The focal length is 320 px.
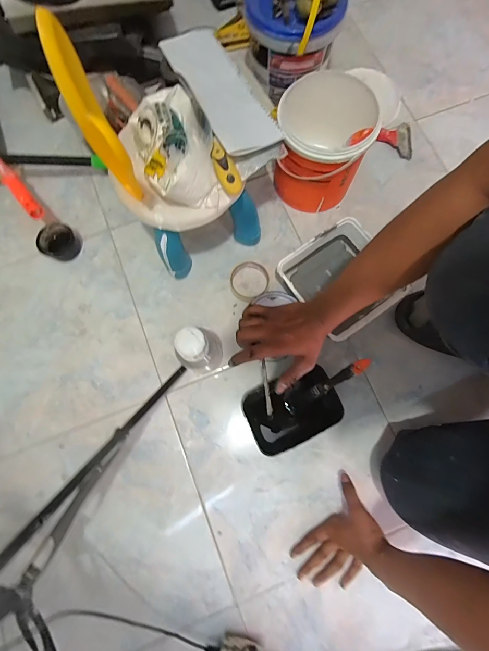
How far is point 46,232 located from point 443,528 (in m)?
0.886

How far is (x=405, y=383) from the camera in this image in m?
0.642

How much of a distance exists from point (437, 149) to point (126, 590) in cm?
112.4

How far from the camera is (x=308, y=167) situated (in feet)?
1.949

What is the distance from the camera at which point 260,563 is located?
575 millimetres

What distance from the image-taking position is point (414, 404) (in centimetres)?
63.0

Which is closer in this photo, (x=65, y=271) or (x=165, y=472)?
(x=165, y=472)

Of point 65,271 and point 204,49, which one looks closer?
point 204,49

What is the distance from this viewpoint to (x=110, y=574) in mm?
562

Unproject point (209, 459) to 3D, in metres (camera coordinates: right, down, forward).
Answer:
(-0.066, 0.256, 0.608)

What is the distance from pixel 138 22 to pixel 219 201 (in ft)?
2.249

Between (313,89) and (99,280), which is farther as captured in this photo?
(99,280)

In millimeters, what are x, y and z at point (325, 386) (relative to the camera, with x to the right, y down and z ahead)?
(148, 112, 586)

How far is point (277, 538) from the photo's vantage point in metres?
0.582

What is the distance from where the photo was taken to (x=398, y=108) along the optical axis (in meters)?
0.788

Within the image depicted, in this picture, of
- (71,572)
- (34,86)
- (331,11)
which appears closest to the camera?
(71,572)

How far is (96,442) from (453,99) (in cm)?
114.1

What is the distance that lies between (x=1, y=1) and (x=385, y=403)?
3.489 feet

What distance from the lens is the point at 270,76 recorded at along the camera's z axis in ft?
2.307

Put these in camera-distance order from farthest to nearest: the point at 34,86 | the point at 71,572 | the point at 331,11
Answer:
the point at 34,86 → the point at 331,11 → the point at 71,572

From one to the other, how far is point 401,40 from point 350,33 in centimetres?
14.8

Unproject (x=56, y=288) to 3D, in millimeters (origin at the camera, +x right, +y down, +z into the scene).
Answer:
(-408, -80, 692)

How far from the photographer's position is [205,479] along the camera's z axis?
60.2 centimetres
